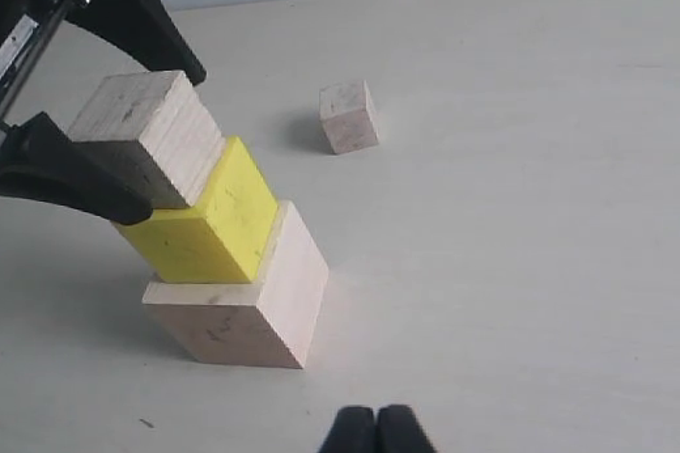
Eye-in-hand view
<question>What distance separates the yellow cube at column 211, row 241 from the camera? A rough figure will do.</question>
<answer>14 inches</answer>
